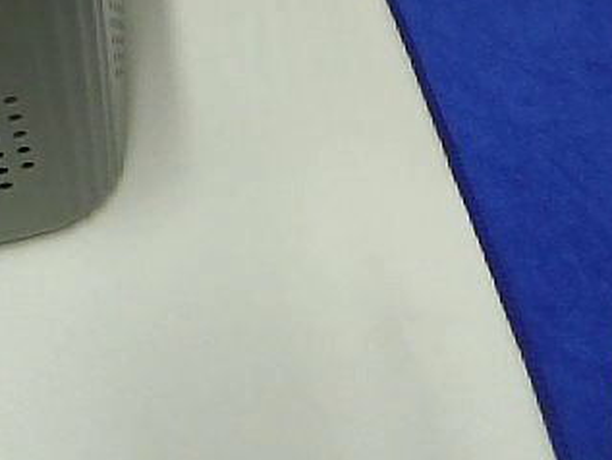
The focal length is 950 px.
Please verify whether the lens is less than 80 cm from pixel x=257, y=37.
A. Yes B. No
A
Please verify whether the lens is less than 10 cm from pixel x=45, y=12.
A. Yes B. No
B
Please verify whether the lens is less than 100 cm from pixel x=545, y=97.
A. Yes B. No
A
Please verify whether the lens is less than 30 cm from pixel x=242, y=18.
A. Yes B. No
B
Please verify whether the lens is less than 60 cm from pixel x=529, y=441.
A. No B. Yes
B
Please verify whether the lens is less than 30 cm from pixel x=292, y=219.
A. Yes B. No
B
